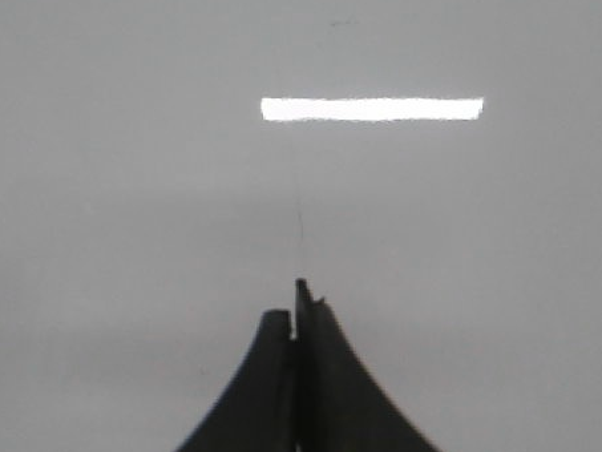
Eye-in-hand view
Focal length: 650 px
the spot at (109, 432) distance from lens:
32.4 centimetres
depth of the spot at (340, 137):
30.2 centimetres
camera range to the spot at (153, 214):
30.9 centimetres
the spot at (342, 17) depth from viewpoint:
30.0 centimetres
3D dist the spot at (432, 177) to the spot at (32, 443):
23.2 centimetres
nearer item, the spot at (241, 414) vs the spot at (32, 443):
the spot at (241, 414)
